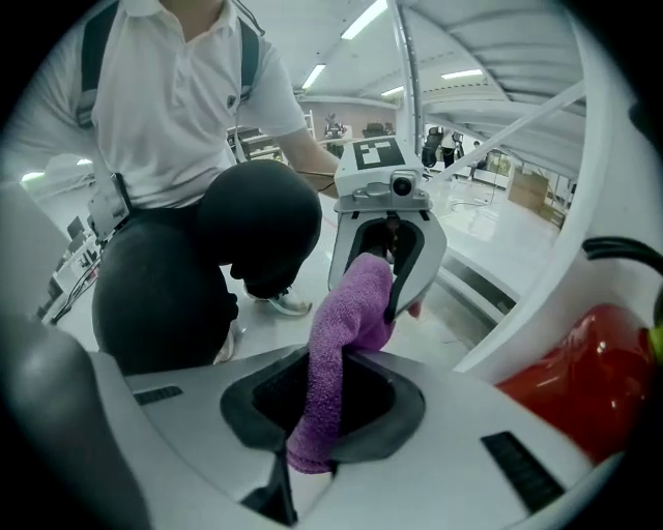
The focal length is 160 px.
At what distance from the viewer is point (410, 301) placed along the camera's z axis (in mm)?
92

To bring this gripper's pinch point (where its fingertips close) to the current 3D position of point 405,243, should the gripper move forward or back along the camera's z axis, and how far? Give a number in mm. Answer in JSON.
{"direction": "forward", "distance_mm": 28}

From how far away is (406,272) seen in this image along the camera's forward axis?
105mm

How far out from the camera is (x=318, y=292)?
0.598 meters

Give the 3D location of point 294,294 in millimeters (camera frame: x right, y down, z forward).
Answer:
(-118, 97, 528)

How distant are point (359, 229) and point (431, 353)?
42.6cm

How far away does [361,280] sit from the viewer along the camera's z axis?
87mm

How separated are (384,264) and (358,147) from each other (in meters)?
0.146

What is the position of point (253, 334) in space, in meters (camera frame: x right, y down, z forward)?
(-0.255, 0.232, 0.474)

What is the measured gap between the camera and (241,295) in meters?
0.628

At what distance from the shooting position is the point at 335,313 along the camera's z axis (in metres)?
0.091

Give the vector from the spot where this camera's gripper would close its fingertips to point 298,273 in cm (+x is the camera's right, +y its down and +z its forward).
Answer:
(-13.0, -1.9, 59.9)

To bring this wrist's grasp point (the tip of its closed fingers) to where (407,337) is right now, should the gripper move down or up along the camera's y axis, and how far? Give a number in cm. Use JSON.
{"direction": "down", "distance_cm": 15.5}

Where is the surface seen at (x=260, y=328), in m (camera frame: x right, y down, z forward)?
(-0.234, 0.214, 0.491)

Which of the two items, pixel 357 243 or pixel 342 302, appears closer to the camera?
pixel 342 302

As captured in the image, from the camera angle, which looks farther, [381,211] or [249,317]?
[249,317]

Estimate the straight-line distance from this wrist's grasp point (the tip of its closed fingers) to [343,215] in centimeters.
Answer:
12.0

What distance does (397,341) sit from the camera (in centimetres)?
40.0

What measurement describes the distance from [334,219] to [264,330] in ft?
3.092

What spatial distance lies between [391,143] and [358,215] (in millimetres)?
96

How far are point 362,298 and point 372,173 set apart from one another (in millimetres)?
125

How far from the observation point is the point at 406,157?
12.9 centimetres

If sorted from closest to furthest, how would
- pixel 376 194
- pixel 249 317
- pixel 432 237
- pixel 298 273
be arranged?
pixel 432 237
pixel 376 194
pixel 249 317
pixel 298 273

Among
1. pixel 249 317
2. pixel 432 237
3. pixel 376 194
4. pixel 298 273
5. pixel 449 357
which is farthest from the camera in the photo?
pixel 298 273

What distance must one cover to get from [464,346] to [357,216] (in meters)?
0.497

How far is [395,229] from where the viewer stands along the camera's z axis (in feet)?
0.472

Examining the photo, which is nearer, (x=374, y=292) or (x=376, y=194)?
(x=374, y=292)
